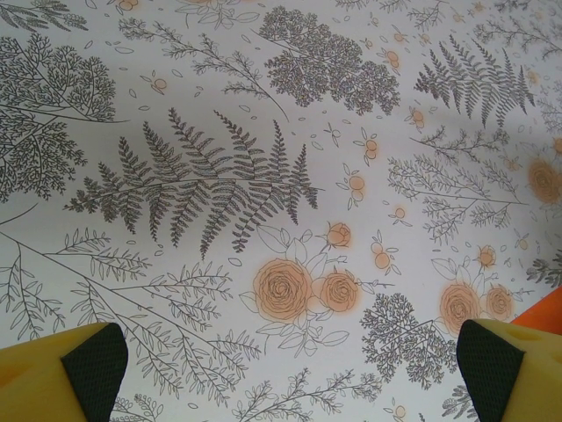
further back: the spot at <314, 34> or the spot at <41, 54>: The spot at <314, 34>
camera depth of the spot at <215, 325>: 8.1 in
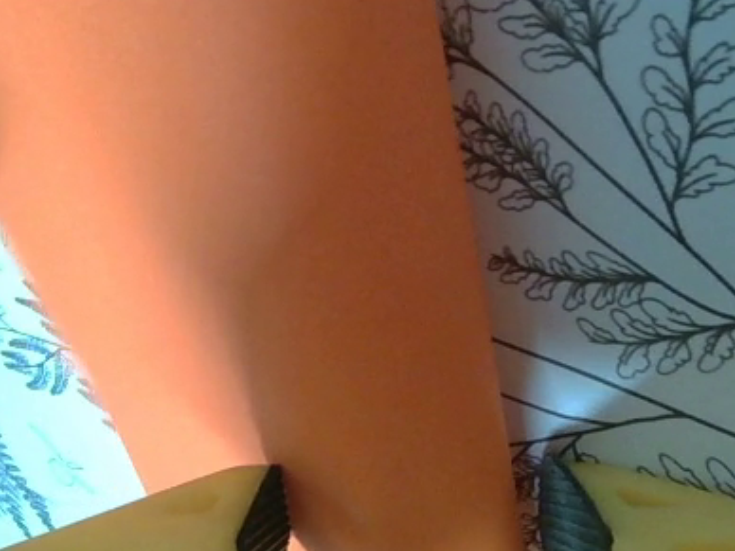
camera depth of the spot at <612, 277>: 3.0 in
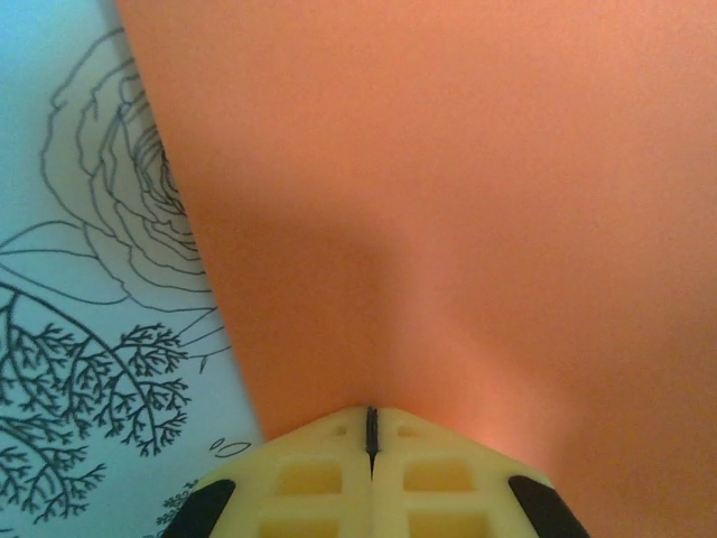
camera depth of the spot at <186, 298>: 2.6 in
